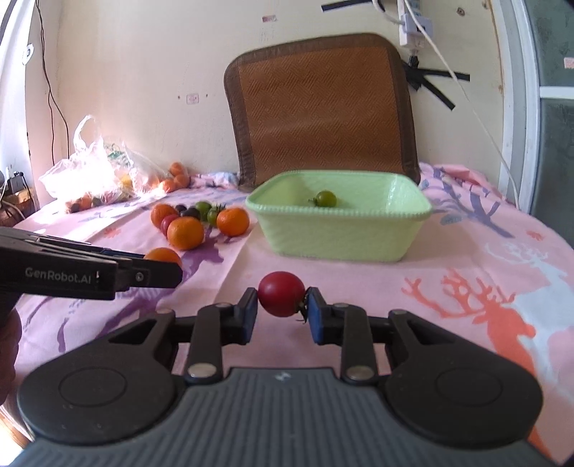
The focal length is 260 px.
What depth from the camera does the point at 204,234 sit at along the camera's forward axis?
306 millimetres

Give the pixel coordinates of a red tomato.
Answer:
(282, 298)

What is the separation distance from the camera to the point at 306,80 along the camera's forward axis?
1.559 feet

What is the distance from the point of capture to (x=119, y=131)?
0.606 m

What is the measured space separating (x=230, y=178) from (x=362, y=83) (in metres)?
0.340

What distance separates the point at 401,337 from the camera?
0.227ft

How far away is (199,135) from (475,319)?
612 millimetres

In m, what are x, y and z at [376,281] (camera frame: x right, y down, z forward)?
(0.076, 0.040, 0.200)

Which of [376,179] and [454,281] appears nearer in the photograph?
[454,281]

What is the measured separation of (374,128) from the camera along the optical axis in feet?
1.572

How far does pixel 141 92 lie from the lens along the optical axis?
0.555 meters

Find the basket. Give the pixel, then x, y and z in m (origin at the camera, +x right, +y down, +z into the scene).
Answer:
(344,237), at (0.052, 0.006, 0.212)

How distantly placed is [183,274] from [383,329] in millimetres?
187

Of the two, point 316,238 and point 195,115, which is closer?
point 316,238

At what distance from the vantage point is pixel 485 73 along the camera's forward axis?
38.7cm

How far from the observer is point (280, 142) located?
1.758ft

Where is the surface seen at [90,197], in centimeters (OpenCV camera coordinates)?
(-41.7, -7.4, 48.1)

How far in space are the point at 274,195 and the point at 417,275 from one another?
180 millimetres

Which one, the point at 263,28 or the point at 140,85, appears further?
the point at 140,85
